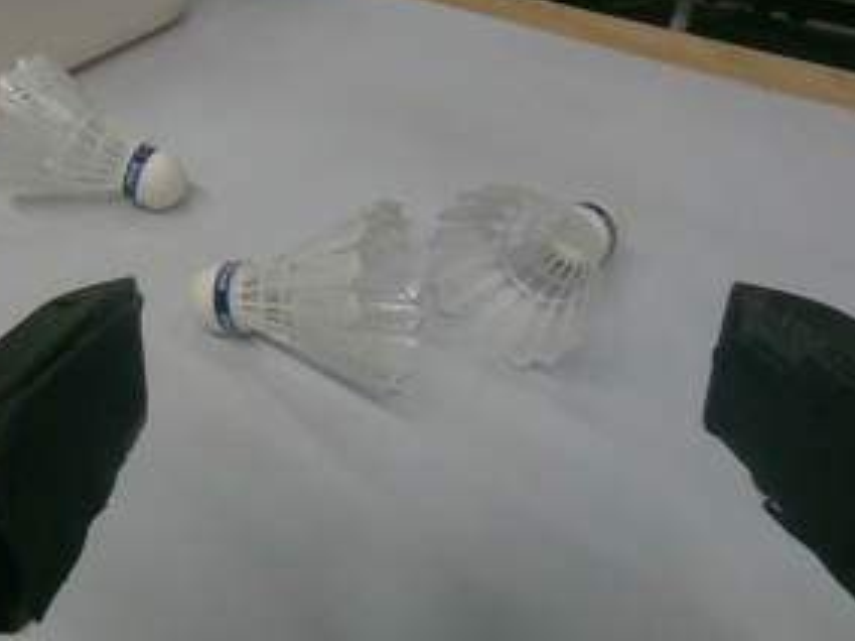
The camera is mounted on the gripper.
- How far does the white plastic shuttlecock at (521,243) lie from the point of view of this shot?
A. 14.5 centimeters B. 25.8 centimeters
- B. 25.8 centimeters
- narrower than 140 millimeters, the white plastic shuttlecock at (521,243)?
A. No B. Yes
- B. Yes
